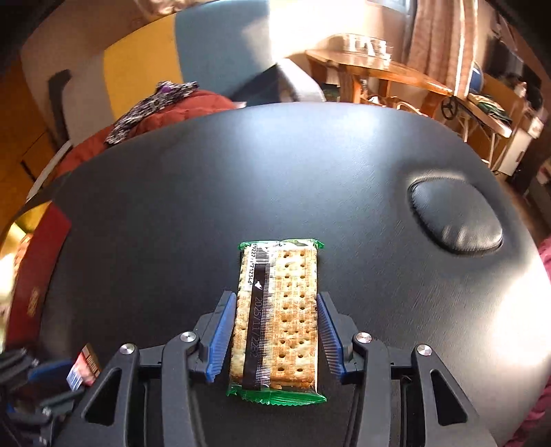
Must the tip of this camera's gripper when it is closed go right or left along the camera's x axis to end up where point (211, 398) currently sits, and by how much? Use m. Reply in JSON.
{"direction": "left", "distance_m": 0.042}

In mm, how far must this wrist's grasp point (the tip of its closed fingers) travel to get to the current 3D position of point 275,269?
19

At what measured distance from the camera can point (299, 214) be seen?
0.183 meters

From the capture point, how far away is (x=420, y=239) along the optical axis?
6.39 inches

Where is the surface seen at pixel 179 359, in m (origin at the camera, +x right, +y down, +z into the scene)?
(-0.034, 0.043, 0.062)

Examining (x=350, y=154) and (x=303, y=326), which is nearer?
(x=303, y=326)

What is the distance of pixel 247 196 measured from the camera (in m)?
0.199

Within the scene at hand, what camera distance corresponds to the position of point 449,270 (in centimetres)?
14.1

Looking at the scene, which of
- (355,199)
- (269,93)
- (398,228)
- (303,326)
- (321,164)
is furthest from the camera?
(269,93)

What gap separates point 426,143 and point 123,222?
17.39 inches

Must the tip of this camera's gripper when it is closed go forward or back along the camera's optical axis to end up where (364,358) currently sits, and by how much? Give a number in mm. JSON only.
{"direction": "back", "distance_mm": 63}

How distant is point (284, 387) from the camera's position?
0.093 meters

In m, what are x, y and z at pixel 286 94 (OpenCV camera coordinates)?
(0.050, -0.626, 0.742)

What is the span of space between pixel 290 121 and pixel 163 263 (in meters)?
0.258

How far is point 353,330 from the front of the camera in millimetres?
82

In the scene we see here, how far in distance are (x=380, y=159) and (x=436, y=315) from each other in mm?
188

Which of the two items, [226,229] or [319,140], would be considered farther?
[319,140]

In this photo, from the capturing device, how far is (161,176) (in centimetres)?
23.4

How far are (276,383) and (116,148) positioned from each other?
49.2 cm

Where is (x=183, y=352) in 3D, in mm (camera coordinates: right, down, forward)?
(-34, 42, 66)

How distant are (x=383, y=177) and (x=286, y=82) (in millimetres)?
444

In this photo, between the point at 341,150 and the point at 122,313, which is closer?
the point at 122,313

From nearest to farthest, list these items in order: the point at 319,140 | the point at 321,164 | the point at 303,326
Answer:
the point at 303,326 < the point at 321,164 < the point at 319,140

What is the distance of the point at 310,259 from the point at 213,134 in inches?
9.68

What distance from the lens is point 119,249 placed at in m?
0.178

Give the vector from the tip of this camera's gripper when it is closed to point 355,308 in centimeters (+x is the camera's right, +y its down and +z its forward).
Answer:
(5.5, 1.0, 0.6)

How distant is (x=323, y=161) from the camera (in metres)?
0.223
